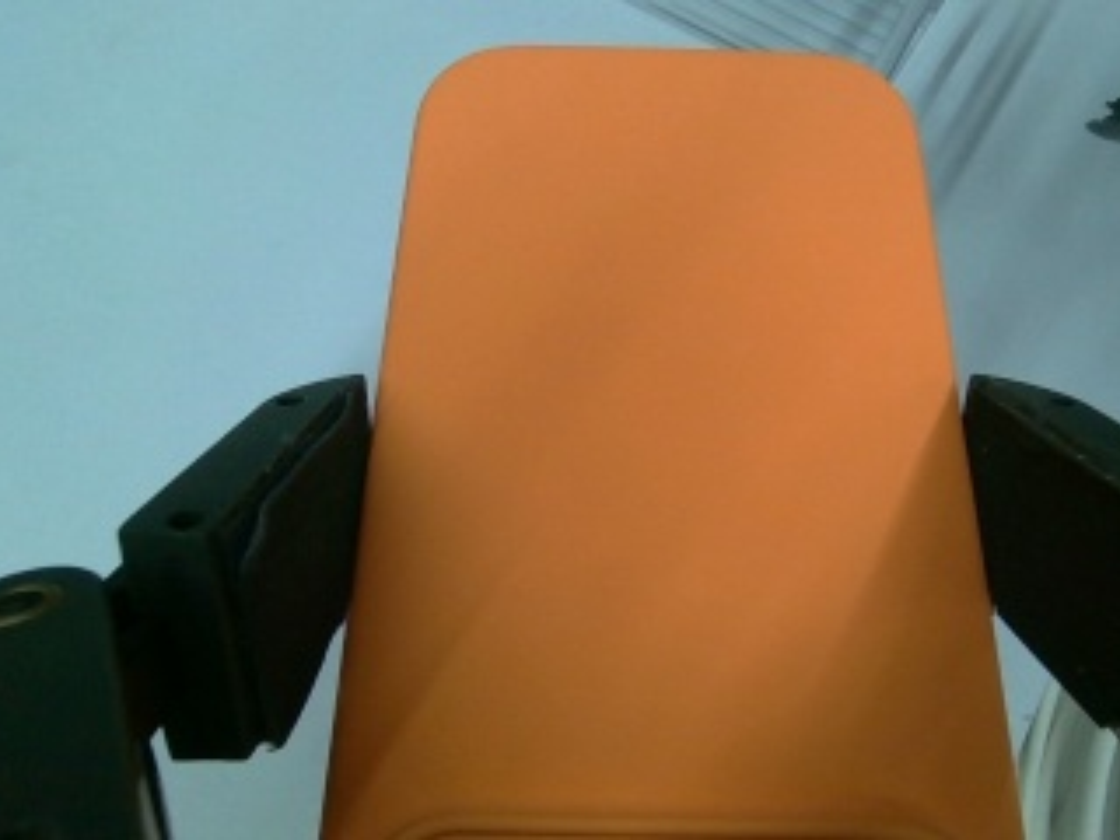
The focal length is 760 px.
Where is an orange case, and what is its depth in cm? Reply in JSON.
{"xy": [670, 656], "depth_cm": 7.8}
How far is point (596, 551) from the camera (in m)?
0.081
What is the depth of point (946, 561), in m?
0.084
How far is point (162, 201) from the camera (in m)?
0.244
